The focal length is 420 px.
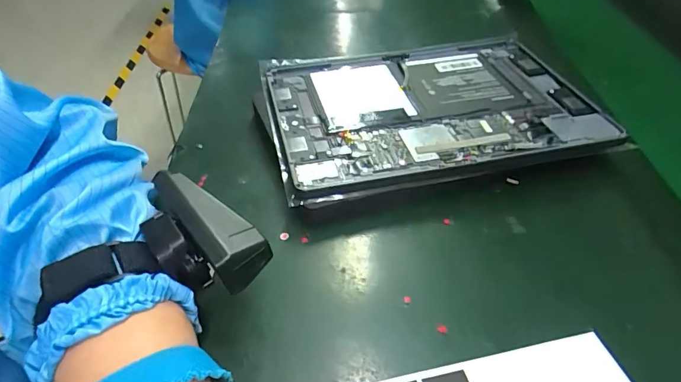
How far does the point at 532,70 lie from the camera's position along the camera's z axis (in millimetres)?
406

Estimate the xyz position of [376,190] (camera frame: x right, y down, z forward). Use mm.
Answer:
(24, 0, 296)

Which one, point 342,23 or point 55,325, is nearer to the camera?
point 55,325

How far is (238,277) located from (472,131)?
220 mm

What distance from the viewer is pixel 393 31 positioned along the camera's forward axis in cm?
59.5

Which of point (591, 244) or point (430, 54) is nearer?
point (591, 244)

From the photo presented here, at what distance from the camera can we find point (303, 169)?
0.302 metres

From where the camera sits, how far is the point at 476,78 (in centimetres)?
39.4

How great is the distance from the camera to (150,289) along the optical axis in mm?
187

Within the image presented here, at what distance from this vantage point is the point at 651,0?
1.110 m

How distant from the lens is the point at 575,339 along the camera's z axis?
0.810ft

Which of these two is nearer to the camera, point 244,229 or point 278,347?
point 244,229

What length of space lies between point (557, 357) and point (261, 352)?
6.44 inches

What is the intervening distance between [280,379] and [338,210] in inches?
4.60

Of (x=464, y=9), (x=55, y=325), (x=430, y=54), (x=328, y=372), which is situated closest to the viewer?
(x=55, y=325)

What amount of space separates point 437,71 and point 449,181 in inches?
5.68

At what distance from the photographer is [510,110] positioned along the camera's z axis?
0.364 metres

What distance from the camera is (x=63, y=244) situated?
19.3cm

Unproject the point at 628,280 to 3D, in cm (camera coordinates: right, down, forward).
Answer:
(18.1, 5.7, 27.8)

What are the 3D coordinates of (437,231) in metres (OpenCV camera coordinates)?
(0.067, 0.028, 0.300)

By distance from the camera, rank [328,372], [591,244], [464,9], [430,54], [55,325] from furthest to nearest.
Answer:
[464,9]
[430,54]
[591,244]
[328,372]
[55,325]

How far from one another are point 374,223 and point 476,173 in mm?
82

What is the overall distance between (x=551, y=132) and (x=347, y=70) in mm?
184
